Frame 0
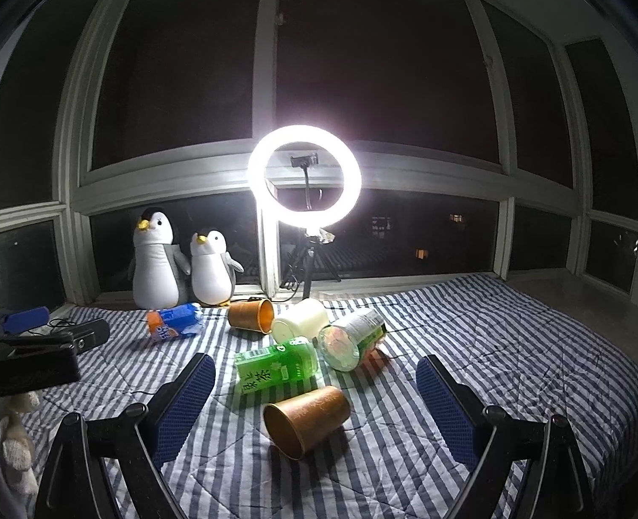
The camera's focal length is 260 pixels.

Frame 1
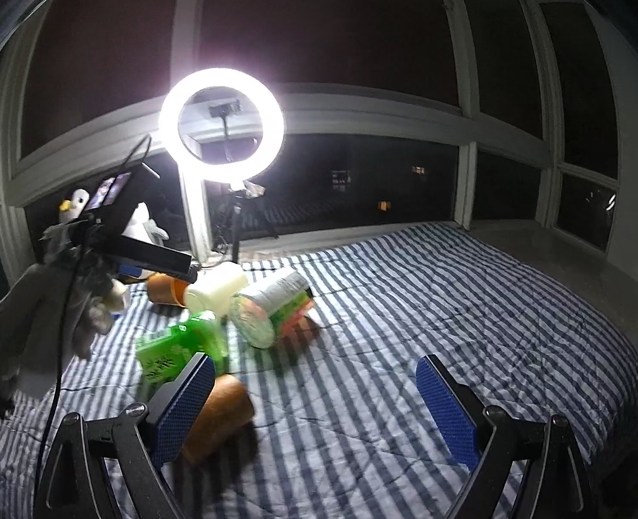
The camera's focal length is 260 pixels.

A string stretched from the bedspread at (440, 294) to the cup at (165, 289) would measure 505 mm.
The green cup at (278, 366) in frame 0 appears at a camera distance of 354 mm.
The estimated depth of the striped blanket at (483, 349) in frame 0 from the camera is 426 mm.
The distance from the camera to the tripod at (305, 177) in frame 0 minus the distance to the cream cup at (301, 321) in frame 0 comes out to 168 mm.
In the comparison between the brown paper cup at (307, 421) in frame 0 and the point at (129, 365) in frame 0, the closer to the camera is the brown paper cup at (307, 421) in frame 0.
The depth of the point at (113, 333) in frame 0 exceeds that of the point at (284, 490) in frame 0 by 295 mm.
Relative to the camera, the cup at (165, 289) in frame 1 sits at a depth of 412 mm.
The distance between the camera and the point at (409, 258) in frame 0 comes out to 880 mm.
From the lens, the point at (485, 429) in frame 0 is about 56 mm away.
